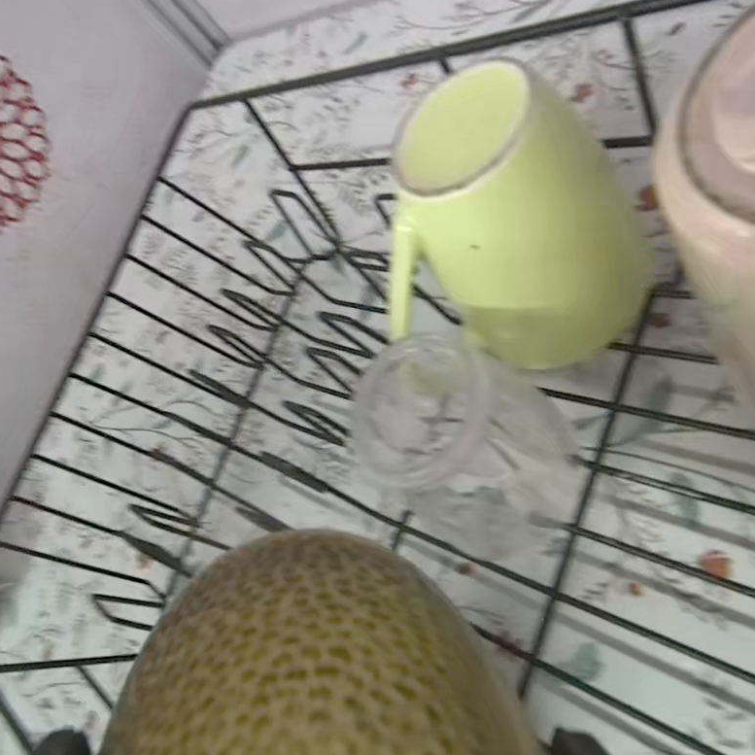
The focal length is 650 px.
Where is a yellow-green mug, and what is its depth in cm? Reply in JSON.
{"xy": [519, 218], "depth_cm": 23.1}
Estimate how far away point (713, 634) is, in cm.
24.4
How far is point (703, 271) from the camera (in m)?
0.171
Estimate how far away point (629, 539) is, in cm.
27.3
